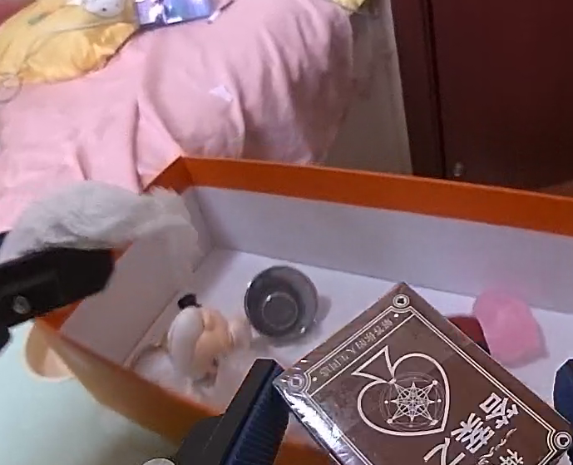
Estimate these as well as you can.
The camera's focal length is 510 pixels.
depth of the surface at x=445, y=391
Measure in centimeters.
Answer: 9.6 cm
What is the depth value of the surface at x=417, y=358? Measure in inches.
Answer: 4.0 in
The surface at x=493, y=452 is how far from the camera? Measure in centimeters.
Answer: 8.5 cm
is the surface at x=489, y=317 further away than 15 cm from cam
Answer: Yes
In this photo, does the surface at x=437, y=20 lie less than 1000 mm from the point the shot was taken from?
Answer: Yes
